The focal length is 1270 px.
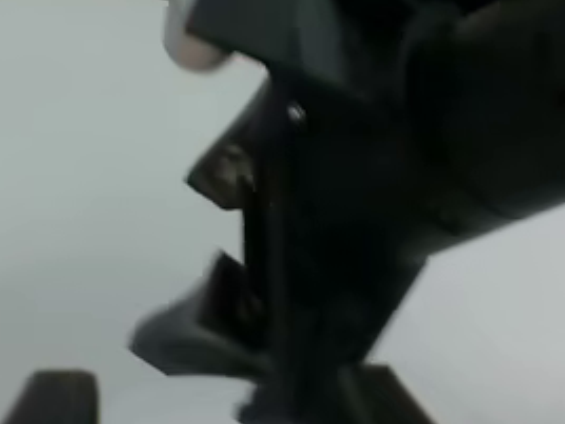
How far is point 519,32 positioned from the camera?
30.2 cm

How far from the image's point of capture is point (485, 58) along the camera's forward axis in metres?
0.31

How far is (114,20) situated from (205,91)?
0.289 ft

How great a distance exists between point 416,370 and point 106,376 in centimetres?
13.3

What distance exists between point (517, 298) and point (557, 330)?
0.93 inches

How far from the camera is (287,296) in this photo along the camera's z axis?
0.36 meters

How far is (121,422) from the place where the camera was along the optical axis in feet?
1.74

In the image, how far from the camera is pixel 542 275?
2.002 feet

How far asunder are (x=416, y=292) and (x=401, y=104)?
28.5 cm

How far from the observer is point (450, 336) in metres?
0.58

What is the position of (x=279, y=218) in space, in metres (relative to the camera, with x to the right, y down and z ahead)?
(-0.001, 0.002, 0.349)

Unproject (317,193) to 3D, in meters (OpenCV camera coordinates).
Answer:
(0.009, -0.005, 0.343)

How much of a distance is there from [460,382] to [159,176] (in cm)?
18.7

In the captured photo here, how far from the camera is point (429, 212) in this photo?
329mm

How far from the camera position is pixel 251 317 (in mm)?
373

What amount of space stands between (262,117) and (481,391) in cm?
25.2

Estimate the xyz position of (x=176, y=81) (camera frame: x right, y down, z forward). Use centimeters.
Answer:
(-5.9, -7.3, 70.6)

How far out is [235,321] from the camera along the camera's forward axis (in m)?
0.38
